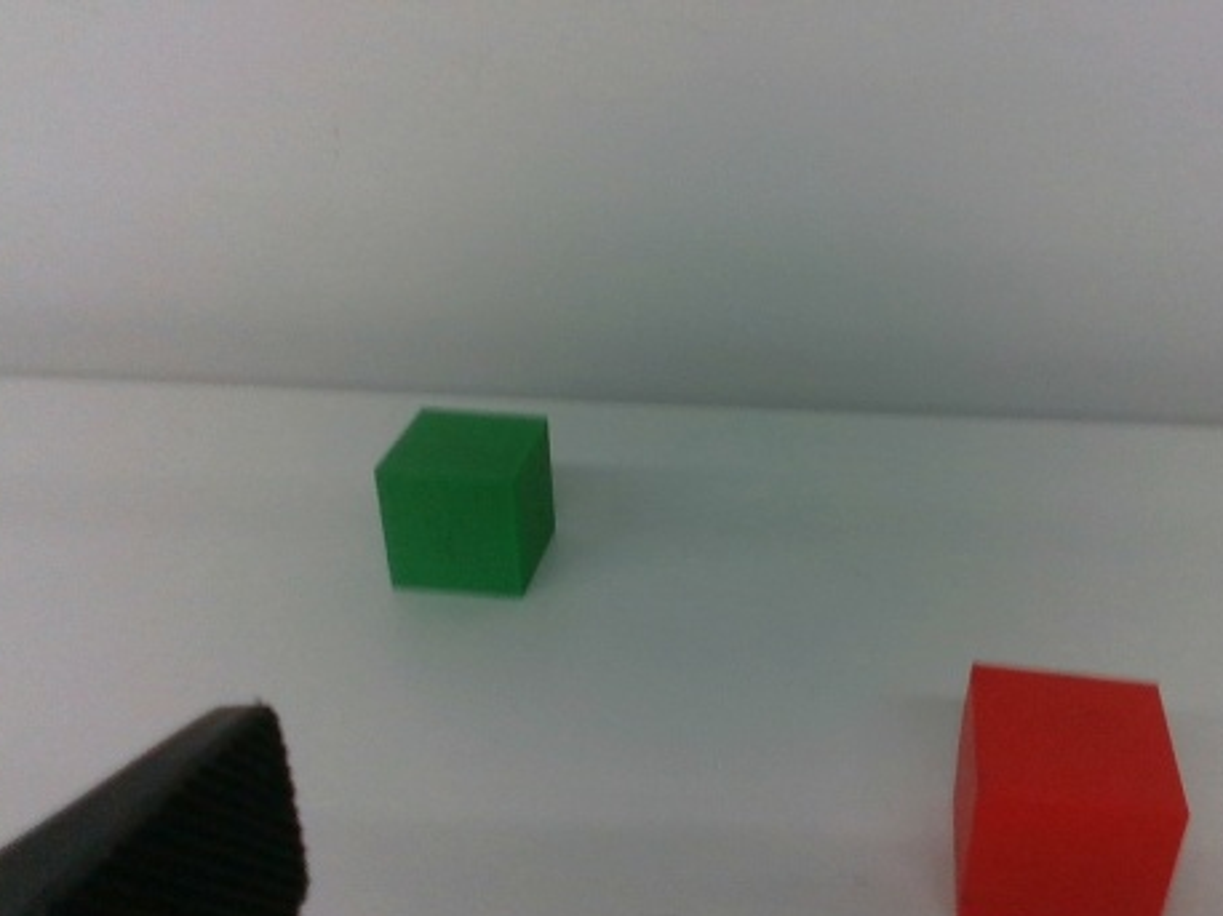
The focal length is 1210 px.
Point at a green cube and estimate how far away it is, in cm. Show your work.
Pixel: (465, 500)
Edges: (464, 412), (464, 591)
Apparent size = 591 − 412 = 179 px
True size ≈ 6.8 cm
Distance = focal length × true size ÷ apparent size = 1210 × 6.8 ÷ 179 = 46.0 cm
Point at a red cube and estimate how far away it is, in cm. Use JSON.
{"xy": [1069, 807], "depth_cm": 28.8}
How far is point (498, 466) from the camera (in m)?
0.426
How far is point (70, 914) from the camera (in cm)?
8.4
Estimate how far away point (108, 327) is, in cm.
65.3
